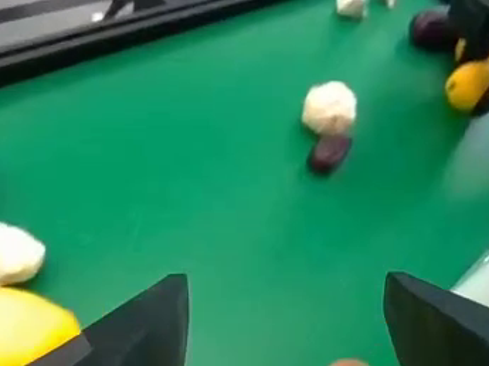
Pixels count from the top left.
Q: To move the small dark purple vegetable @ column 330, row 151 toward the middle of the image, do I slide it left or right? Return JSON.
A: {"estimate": "left"}
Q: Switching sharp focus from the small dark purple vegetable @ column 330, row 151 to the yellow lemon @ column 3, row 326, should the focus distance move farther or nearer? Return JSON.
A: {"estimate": "nearer"}
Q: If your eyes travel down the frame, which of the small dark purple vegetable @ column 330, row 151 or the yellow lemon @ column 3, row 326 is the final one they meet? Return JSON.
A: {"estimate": "the yellow lemon"}
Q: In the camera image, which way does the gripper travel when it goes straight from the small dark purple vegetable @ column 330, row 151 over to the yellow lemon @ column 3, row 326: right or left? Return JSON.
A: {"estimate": "left"}
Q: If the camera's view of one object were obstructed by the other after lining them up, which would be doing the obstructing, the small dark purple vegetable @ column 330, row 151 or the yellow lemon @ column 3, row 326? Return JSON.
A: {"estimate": "the yellow lemon"}
